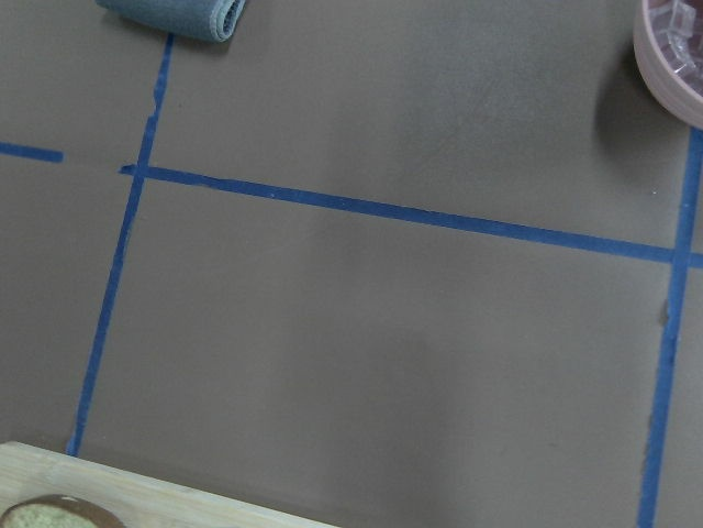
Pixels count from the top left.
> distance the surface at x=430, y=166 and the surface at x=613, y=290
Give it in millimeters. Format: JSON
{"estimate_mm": 153}
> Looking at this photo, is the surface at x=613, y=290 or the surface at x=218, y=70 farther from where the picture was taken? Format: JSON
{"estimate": "surface at x=218, y=70"}
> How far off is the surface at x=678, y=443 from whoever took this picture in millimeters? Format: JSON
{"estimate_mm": 327}
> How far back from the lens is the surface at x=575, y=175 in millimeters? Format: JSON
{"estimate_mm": 357}
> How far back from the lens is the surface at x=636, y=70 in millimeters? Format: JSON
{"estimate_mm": 359}
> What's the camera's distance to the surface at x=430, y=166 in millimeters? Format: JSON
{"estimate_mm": 374}
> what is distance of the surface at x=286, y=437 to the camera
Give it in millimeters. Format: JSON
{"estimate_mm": 368}
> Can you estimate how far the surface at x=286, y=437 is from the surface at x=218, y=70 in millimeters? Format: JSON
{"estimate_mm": 291}
